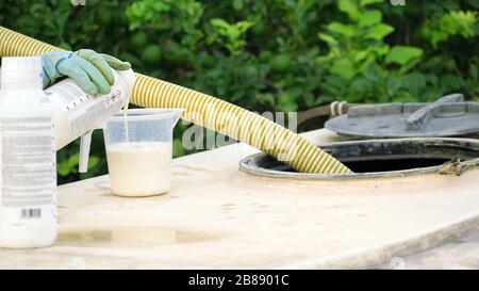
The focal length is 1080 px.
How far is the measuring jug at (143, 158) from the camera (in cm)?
266.6
